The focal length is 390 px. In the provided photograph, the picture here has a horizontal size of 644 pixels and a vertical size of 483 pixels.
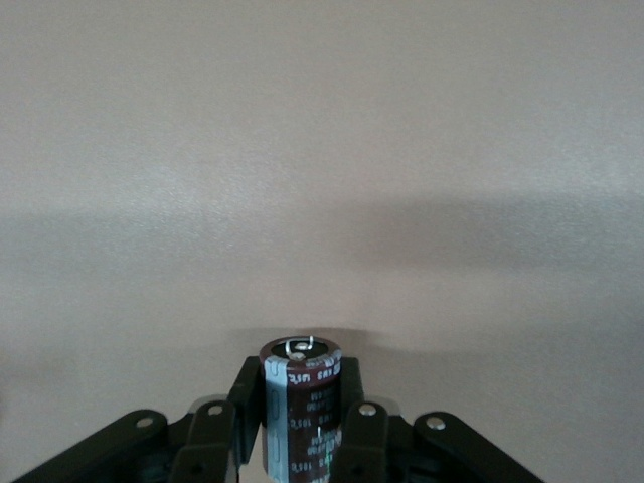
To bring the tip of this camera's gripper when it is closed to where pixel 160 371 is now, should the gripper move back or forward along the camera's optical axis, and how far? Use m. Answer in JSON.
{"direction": "forward", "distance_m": 0.022}

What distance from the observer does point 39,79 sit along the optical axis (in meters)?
0.182

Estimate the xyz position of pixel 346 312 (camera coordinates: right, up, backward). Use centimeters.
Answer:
(1.0, -3.0, -17.6)

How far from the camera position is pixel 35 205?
186 millimetres

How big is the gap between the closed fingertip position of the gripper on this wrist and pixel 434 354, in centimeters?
6.1

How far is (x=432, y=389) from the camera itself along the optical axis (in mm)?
175

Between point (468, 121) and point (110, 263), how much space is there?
176 millimetres

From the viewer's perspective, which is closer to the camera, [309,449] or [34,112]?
[309,449]

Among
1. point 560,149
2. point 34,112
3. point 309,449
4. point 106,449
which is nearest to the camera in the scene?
point 106,449

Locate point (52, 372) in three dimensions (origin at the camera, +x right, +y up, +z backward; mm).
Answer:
(-135, -63, -192)

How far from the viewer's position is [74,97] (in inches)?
7.11

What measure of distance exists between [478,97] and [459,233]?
0.191 feet

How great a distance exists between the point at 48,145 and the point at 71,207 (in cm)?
3.1

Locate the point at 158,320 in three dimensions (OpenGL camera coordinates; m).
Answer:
(-0.079, -0.036, -0.185)

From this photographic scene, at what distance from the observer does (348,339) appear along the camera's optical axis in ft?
0.580

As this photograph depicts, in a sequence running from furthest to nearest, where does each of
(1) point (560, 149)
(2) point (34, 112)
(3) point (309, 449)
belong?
(2) point (34, 112) → (1) point (560, 149) → (3) point (309, 449)

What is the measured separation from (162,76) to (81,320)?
0.402 feet

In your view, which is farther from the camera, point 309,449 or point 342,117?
point 342,117

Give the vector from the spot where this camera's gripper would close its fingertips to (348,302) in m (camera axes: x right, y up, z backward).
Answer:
(0.021, 0.037, -0.011)

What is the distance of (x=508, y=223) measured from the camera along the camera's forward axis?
166 millimetres

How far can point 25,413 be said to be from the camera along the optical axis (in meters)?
0.195

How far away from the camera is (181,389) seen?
0.611 feet

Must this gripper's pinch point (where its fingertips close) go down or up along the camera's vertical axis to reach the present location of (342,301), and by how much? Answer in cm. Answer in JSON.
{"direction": "up", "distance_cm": 3.7}

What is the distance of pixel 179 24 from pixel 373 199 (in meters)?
0.117

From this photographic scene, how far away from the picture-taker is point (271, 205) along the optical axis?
6.91 inches

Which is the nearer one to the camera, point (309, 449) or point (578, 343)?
point (309, 449)

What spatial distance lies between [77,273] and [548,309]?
0.713 ft
